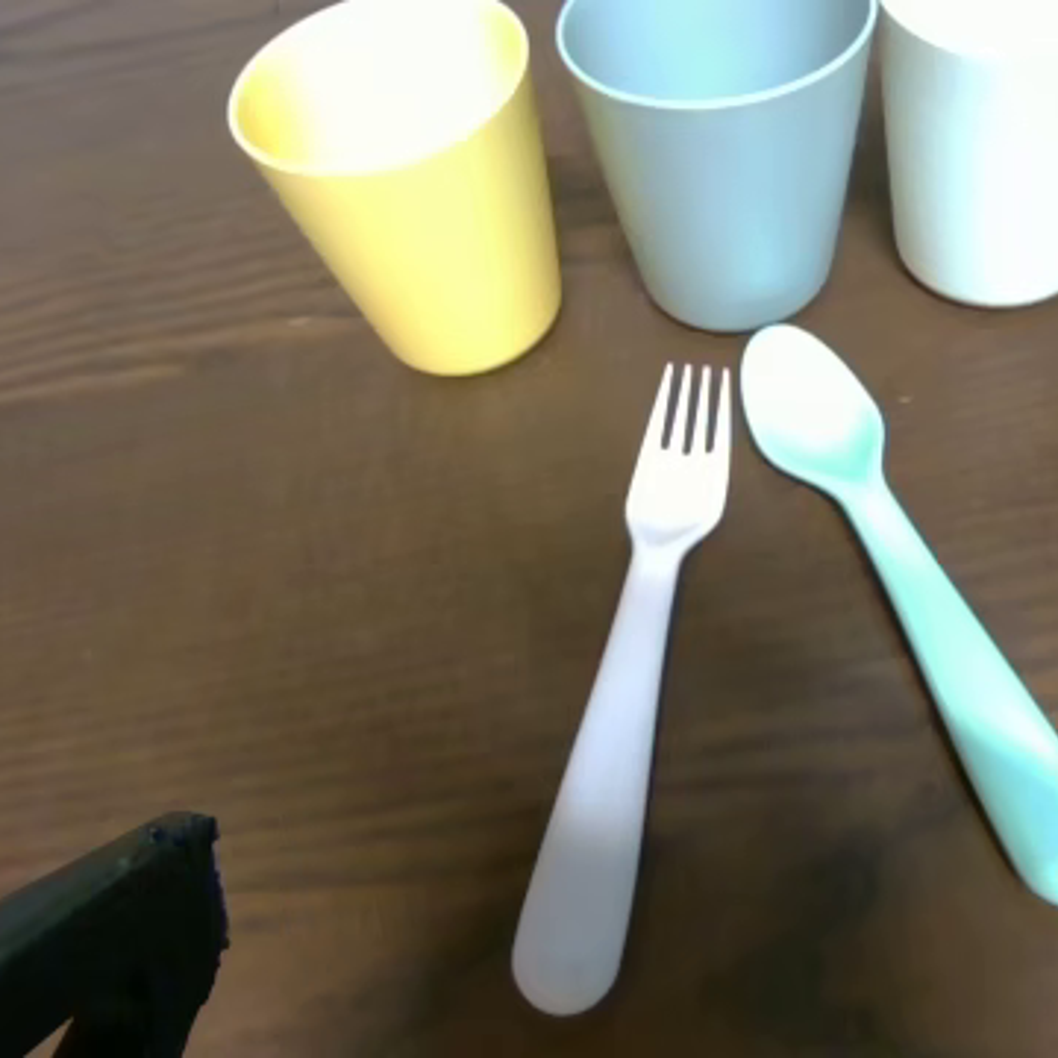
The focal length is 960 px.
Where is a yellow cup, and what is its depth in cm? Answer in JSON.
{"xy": [383, 116], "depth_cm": 26.7}
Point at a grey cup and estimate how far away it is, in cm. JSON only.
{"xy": [750, 127], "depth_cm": 21.6}
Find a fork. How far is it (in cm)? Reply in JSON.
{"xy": [574, 921], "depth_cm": 19.5}
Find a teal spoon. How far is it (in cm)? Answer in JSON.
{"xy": [815, 421], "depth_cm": 25.3}
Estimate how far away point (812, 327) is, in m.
0.280
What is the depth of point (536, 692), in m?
0.229
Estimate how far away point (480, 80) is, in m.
0.261
